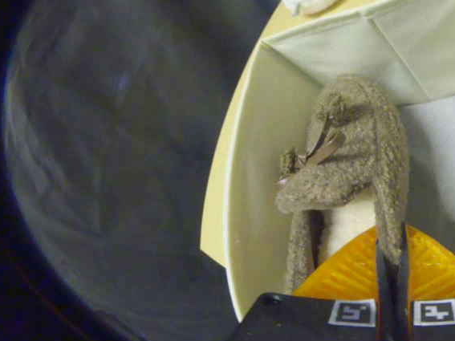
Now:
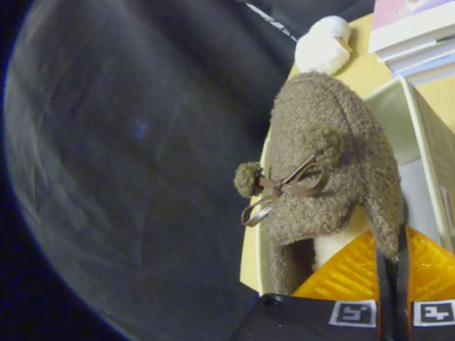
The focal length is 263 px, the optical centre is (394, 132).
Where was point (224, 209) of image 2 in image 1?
[186, 163]
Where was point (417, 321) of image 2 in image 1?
on the gripper
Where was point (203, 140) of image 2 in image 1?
[171, 86]
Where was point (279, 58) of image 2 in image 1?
out of view
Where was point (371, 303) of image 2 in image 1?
on the gripper
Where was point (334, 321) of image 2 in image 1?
on the gripper
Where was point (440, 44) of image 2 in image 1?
out of view
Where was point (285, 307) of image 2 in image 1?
on the gripper
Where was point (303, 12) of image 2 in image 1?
out of view
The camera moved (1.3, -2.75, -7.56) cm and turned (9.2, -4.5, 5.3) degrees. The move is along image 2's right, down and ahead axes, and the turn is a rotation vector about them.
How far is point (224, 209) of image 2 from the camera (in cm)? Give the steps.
Match in image 1: (186, 163)
Lens distortion: too large to triangulate
Estimated depth ~ 60.2 cm
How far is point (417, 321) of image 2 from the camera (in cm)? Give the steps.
Match in image 1: it moves with the camera, so can't triangulate
Estimated depth ~ 5.9 cm
